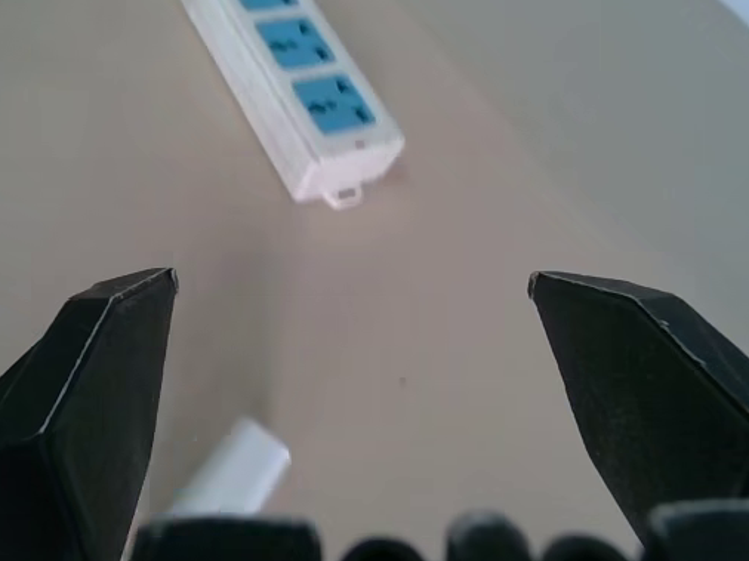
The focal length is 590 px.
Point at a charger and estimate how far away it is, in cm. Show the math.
Pixel: (230, 467)
Endpoints: (203, 463), (259, 509)
Size in pixels = √((259 - 203)² + (509 - 463)²) = 72 px
Actual size ≈ 2.6 cm
Depth = focal length · actual size / size in pixels = 590 · 2.6 / 72 = 21.3 cm
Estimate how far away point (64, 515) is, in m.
0.061
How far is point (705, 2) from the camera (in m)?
0.578
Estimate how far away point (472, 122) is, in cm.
36.5
